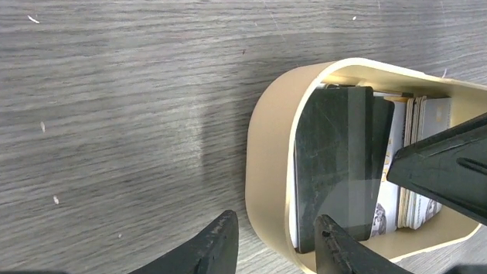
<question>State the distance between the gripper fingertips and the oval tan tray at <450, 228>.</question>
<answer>145 mm</answer>
